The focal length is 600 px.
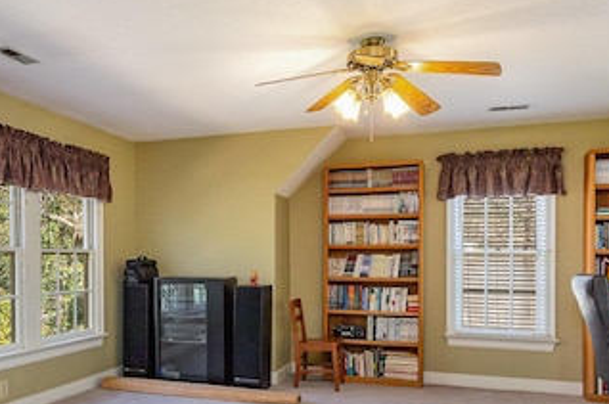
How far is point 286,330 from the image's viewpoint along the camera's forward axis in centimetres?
601

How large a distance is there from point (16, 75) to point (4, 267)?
54.6 inches

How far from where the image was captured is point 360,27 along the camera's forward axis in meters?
3.39

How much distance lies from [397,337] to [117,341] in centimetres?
271

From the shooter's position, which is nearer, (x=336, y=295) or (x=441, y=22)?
(x=441, y=22)

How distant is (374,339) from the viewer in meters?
5.97

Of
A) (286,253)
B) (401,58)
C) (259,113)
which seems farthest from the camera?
(286,253)

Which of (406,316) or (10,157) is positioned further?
(406,316)

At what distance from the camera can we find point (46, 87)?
411 cm

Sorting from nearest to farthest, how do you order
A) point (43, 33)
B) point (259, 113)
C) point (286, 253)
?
point (43, 33) < point (259, 113) < point (286, 253)

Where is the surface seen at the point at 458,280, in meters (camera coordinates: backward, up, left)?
(-6.04, -0.77, -1.42)

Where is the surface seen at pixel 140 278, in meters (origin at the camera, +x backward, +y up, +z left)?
(-5.48, -0.72, 1.55)

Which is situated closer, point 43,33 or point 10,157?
point 43,33

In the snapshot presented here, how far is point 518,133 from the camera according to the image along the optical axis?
6.03 metres

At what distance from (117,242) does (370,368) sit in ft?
8.99

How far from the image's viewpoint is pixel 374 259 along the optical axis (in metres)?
6.12

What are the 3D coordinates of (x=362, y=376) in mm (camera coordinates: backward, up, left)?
(-5885, -1699, -547)

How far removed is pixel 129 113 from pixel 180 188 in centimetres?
116

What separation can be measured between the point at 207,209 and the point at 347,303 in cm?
168

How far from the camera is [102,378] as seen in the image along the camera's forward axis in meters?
5.20

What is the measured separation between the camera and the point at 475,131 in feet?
20.0

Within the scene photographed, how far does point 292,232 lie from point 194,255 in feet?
3.52

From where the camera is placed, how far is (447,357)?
236 inches
